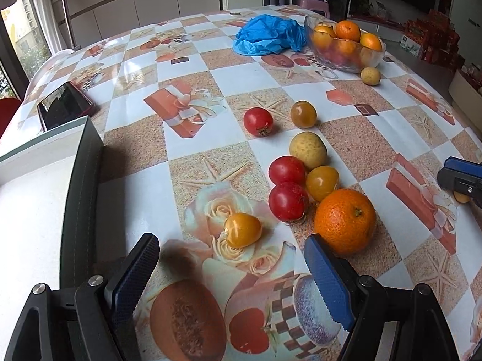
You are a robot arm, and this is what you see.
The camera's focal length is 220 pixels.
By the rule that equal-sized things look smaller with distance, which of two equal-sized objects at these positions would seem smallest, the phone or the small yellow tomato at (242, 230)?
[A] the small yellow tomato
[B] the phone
[B]
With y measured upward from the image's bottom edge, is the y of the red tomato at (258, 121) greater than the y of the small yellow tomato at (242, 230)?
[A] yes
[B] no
[A]
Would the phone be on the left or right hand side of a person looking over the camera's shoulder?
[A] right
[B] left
[B]
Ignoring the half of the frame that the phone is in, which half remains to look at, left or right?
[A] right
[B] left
[A]
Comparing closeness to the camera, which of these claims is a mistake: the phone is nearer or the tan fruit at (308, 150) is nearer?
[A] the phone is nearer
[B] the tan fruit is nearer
[A]
